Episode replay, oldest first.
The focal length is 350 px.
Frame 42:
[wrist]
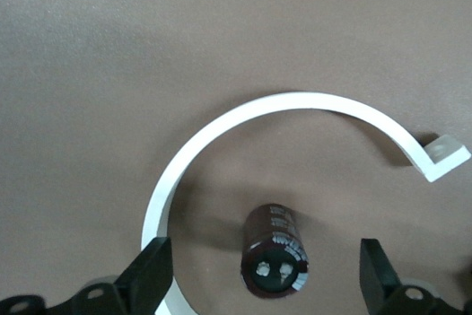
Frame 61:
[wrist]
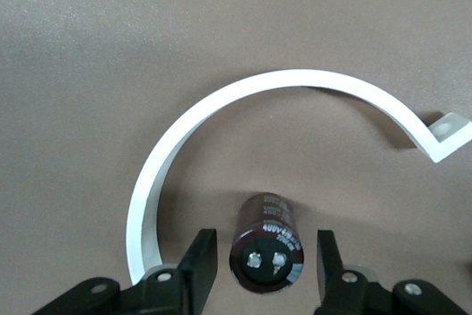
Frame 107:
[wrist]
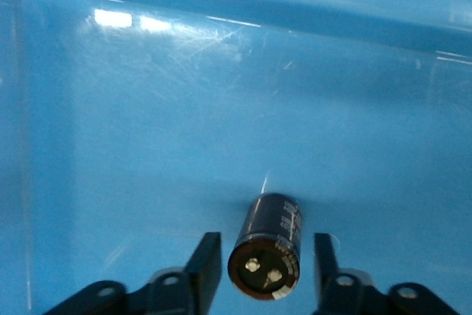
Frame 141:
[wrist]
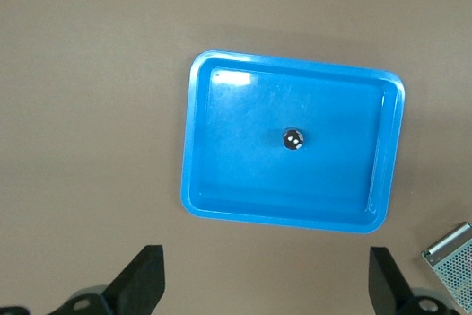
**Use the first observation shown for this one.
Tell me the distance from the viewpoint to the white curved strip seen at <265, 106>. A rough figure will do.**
Around 16 centimeters.

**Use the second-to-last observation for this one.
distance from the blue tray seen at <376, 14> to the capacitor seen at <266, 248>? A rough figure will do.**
That's roughly 10 centimeters.

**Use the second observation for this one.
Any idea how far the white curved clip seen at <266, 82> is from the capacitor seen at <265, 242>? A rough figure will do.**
Approximately 7 centimeters.

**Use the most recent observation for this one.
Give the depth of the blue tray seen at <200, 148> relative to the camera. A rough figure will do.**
Its depth is about 56 centimeters.

